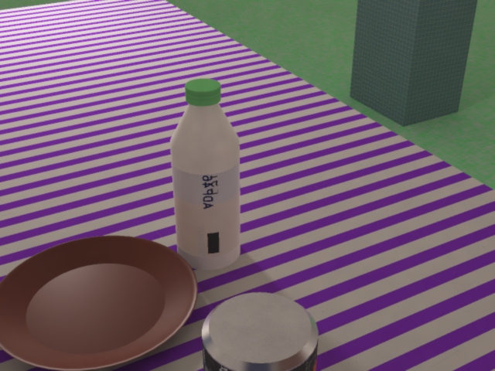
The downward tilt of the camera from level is 30°.
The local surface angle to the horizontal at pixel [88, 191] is 0°.
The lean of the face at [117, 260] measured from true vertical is 71°.
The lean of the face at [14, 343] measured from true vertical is 66°.
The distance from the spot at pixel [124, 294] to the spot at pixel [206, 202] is 10.9 cm.
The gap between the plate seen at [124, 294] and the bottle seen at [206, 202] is 0.5 cm.
